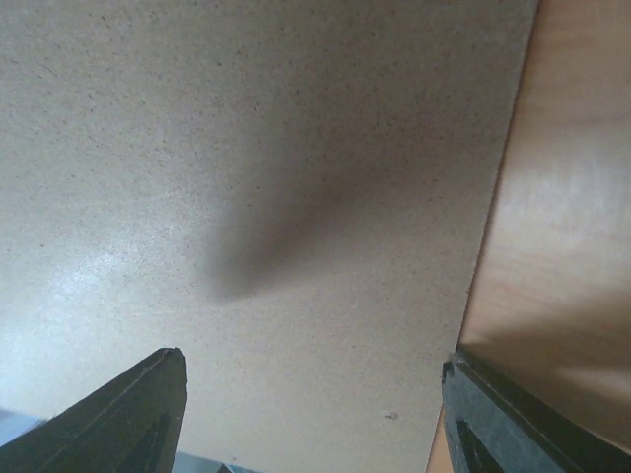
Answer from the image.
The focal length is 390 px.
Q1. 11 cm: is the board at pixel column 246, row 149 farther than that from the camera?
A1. No

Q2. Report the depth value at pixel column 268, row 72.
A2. 7.0 cm

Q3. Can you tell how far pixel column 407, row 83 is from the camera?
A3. 6.3 cm

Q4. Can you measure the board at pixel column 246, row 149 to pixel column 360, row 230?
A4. 3.0 cm

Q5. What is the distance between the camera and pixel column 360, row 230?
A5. 8.5 cm

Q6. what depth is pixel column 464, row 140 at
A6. 6.5 cm

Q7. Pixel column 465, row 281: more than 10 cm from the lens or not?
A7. No

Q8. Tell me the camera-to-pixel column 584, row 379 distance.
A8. 7.3 cm

